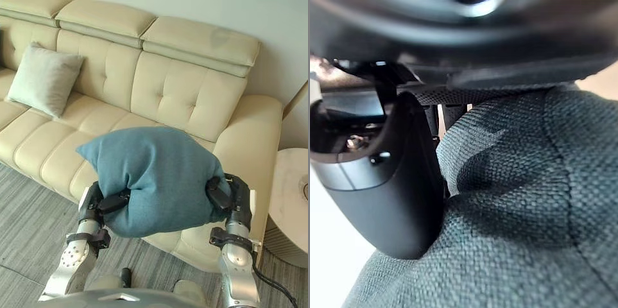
Operator: How far is pixel (505, 106) from pixel (387, 240)?
A) 0.04 m
B) 0.06 m
Robot: B
Operator: Estimate the distance between the camera and pixel (403, 221).
A) 0.09 m
B) 0.06 m
Robot: B
Operator: I'd like the distance from the camera to pixel (420, 72).
A) 0.05 m
B) 0.11 m
Robot: A
Operator: How far from pixel (420, 72) is pixel (403, 221)?
A) 0.02 m
B) 0.04 m
C) 0.09 m
Robot: B
